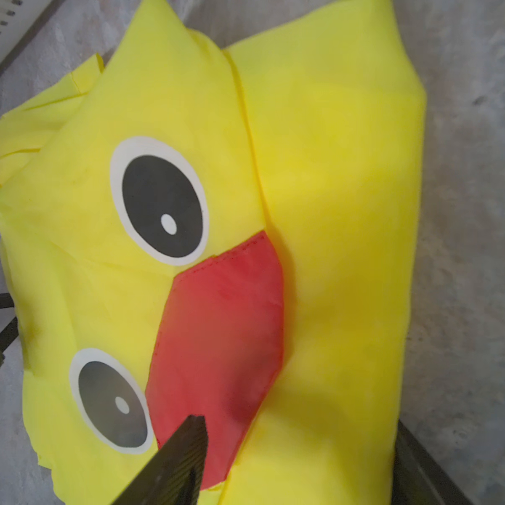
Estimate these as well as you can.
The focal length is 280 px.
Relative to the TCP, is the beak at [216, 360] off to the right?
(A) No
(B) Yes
(A)

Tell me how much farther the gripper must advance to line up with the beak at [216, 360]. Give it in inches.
0.7 in

